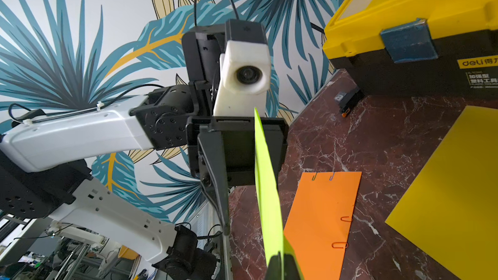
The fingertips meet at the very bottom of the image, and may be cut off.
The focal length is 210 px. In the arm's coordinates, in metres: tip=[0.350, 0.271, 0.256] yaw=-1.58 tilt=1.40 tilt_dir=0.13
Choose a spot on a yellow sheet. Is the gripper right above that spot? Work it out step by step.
Yellow sheet: pixel (490, 208)
Where the gripper would land: below the picture
Gap right in the picture ~ 0.122 m
Gap up in the picture ~ 0.107 m
Picture right, in the arm's axes = (cos(yaw), sin(yaw)) = (cos(-1.58), sin(-1.58)) = (-0.009, -1.000)
Picture up, in the arm's axes = (-sin(yaw), cos(yaw)) = (1.000, -0.009)
Move = gap right * picture right + gap up * picture up = 0.122 * (-0.009, -1.000) + 0.107 * (1.000, -0.009) = (0.106, -0.123) m
Target = tip + move = (0.350, 0.271) + (0.106, -0.123) = (0.456, 0.148) m
Distance to move = sqrt(0.106**2 + (-0.123)**2) = 0.162 m
Lined up (within 0.02 m)? 0.162 >= 0.02, so no
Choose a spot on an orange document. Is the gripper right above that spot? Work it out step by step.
Orange document: pixel (319, 219)
Where the gripper would land: below the picture
Gap right in the picture ~ -0.102 m
Gap up in the picture ~ 0.187 m
Picture right, in the arm's axes = (cos(yaw), sin(yaw)) = (cos(-1.58), sin(-1.58)) = (-0.009, -1.000)
Picture up, in the arm's axes = (-sin(yaw), cos(yaw)) = (1.000, -0.009)
Move = gap right * picture right + gap up * picture up = -0.102 * (-0.009, -1.000) + 0.187 * (1.000, -0.009) = (0.188, 0.100) m
Target = tip + move = (0.350, 0.271) + (0.188, 0.100) = (0.538, 0.371) m
Distance to move = sqrt(0.188**2 + 0.100**2) = 0.213 m
Lined up (within 0.02 m)? 0.213 >= 0.02, so no
